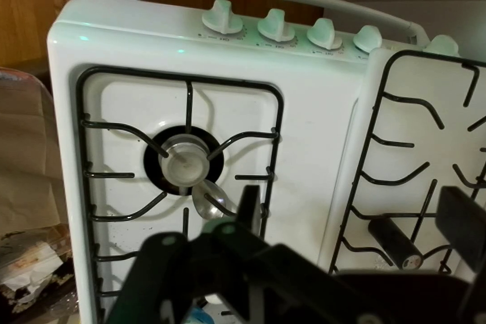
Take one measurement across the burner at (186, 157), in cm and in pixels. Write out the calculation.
Physical size ~ 10.0 cm
Endpoints: (148, 177), (217, 141)
Size in the image = sqrt((217 - 148)**2 + (177 - 141)**2) = 78 px
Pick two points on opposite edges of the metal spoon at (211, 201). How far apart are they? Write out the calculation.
Physical size ~ 4.4 cm
Endpoints: (197, 211), (225, 193)
Size in the image = sqrt((225 - 197)**2 + (211 - 193)**2) = 33 px
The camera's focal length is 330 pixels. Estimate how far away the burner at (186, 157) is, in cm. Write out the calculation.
Depth = focal length * physical size / size in the image = 330 * 10.0 / 78 = 42.3 cm
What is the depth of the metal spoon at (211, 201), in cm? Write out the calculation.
Depth = focal length * physical size / size in the image = 330 * 4.4 / 33 = 44.0 cm
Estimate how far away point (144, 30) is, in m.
0.36
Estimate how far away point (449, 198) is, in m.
0.15
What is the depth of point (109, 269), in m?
0.47
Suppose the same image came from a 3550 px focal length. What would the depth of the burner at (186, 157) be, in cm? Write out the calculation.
Depth = focal length * physical size / size in the image = 3550 * 10.0 / 78 = 455.1 cm
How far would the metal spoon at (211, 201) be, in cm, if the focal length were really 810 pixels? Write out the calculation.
Depth = focal length * physical size / size in the image = 810 * 4.4 / 33 = 108.0 cm
